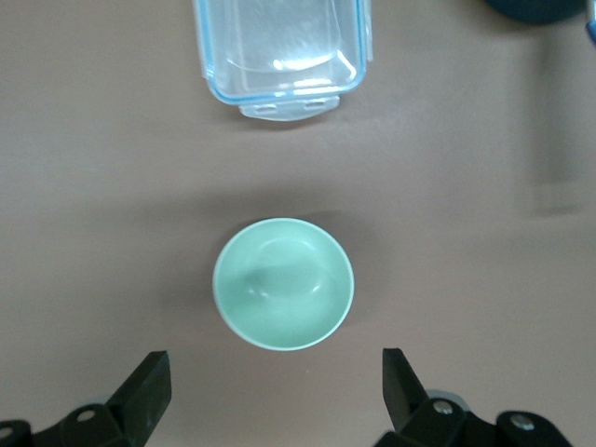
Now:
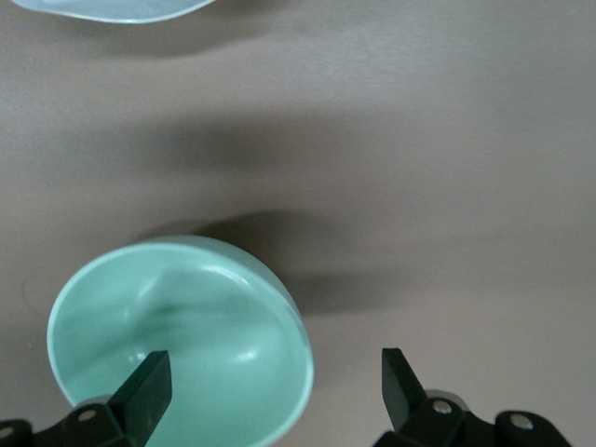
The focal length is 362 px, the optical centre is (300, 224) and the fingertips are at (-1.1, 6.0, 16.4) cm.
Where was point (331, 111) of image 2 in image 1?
[359, 159]
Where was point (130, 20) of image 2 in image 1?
[266, 118]
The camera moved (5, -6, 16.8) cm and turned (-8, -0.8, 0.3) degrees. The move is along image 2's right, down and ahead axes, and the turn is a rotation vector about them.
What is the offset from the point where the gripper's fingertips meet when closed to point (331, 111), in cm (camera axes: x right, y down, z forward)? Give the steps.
Same point in image 1: (359, 159)
Lens distortion: small
Corrected for the turn = (359, 159) rotated by (8, 0.8, -0.3) degrees = (366, 105)
Parallax in x = 366 - 331 = 35 px
Pixels from centre = 366 - 300 = 66 px
Depth = (focal length * move right - pixels from centre * move ahead) / parallax = (362 * 5 - 66 * 16.8) / 35 = (1810 - 1108.8) / 35 = 701.2 / 35 = 20.0 cm
Right of the camera = (x - centre x) * depth / focal length = (331 - 300) * 20.0 / 362 = 1.7 cm
Down from the camera = (y - centre y) * depth / focal length = (111 - 224) * 20.0 / 362 = -6.2 cm
Offset = (right, down, depth) - fingertips = (1.7, -6.2, 20.0) - (-1.1, 6.0, 16.4) = (2.8, -12.2, 3.6) cm
Between the fingers? no
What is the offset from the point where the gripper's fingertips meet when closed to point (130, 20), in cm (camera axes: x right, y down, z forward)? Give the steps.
Same point in image 1: (266, 118)
Lens distortion: small
Corrected for the turn = (266, 118) rotated by (8, 0.8, -0.3) degrees = (269, 61)
Parallax in x = 269 - 130 = 139 px
Pixels from centre = 269 - 300 = -31 px
Depth = (focal length * move right - pixels from centre * move ahead) / parallax = (362 * 5 - (-31) * 16.8) / 139 = (1810 - (-520.8)) / 139 = 2330.8 / 139 = 16.8 cm
Right of the camera: about -8.0 cm
Down from the camera: about -9.6 cm
Offset = (right, down, depth) - fingertips = (-8.0, -9.6, 16.8) - (-1.1, 6.0, 16.4) = (-6.9, -15.6, 0.4) cm
Between the fingers? no
